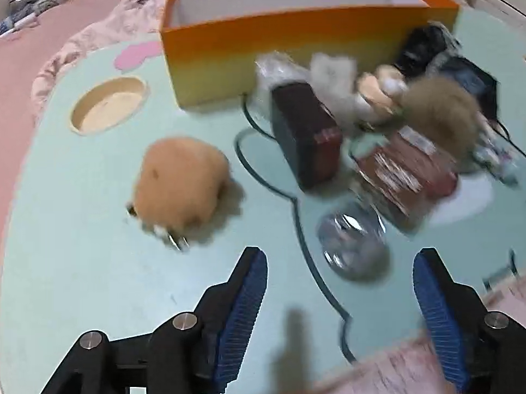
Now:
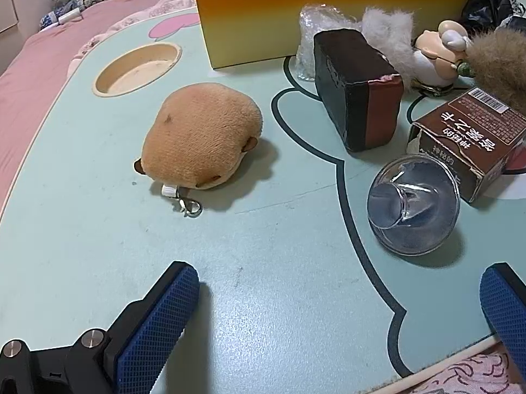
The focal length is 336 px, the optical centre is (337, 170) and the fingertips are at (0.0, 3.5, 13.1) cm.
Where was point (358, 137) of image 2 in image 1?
[308, 180]
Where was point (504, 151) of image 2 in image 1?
[428, 187]
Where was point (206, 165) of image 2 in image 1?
[191, 213]
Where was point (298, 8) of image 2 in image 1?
[255, 55]
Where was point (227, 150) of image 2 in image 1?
[207, 200]
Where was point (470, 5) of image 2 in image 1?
[409, 42]
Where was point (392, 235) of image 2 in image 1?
[338, 262]
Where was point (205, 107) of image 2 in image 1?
[185, 165]
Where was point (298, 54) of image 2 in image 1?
[254, 95]
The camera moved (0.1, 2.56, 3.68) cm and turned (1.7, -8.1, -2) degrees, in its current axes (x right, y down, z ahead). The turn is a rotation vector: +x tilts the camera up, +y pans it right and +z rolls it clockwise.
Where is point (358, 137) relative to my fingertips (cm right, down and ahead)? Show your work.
In image 1: (308, 180)
Lens distortion: small
With the camera's turn undone = (308, 180) rotated by (-1.7, 8.1, 2) degrees = (355, 190)
Shift in y = 190 - 137 = 53 px
Pixels from centre = 190 - 170 = 20 px
Depth = (focal length * move down - pixels from centre * move ahead) / shift = (336 * 2.56 - 20 * 3.68) / 53 = (860.16 - 73.6) / 53 = 786.56 / 53 = 14.8 cm
Right of the camera = (x - centre x) * depth / focal length = (358 - 337) * 14.8 / 336 = 0.9 cm
Down from the camera = (y - centre y) * depth / focal length = (137 - 170) * 14.8 / 336 = -1.5 cm
From the fingertips = (right, down, depth) - fingertips = (0.9, -1.5, 14.8) - (0.0, 3.5, 13.1) = (0.9, -5.0, 1.7) cm
If I closed now, would that point be between the fingertips? no
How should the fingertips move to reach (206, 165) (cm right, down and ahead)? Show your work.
In image 1: (191, 213)
Lens distortion: large, but it has little effect on this depth
With the camera's turn undone = (191, 213) rotated by (-1.7, 8.1, 2) degrees = (243, 217)
Shift in y = 217 - 165 = 52 px
Pixels from centre = 217 - 170 = 47 px
Depth = (focal length * move down - pixels from centre * move ahead) / shift = (336 * 2.56 - 47 * 3.68) / 52 = (860.16 - 172.96) / 52 = 687.2 / 52 = 13.2 cm
Right of the camera ≈ -5.4 cm
Down from the camera ≈ -0.2 cm
From the fingertips = (right, down, depth) - fingertips = (-5.4, -0.2, 13.2) - (0.0, 3.5, 13.1) = (-5.4, -3.7, 0.1) cm
If I closed now, would that point be between the fingertips? no
